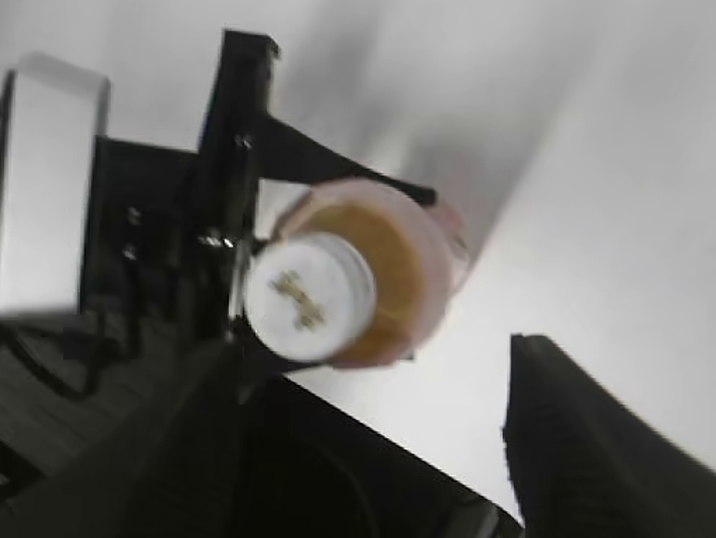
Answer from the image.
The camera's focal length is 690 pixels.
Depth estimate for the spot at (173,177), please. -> 9.6 inches
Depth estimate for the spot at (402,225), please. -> 8.1 inches
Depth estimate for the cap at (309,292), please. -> 6.4 inches
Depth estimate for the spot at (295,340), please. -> 6.5 inches
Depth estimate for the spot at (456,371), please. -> 15.2 inches
